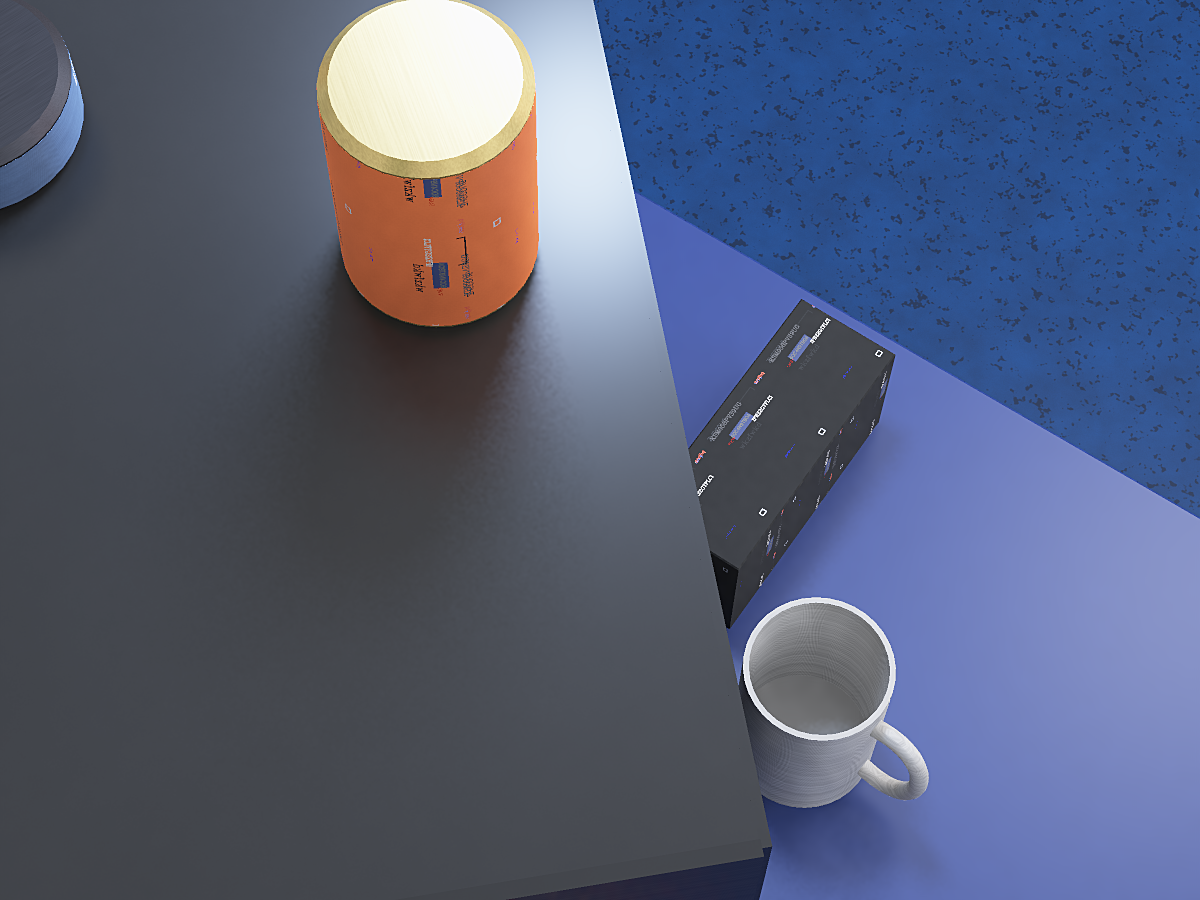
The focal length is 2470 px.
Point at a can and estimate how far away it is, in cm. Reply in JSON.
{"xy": [432, 159], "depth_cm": 81.9}
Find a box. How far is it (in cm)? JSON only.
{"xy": [783, 444], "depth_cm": 136.3}
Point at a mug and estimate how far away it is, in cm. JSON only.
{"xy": [822, 693], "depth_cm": 138.6}
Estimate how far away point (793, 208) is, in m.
2.338
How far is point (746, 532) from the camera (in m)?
1.339
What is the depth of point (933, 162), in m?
2.363
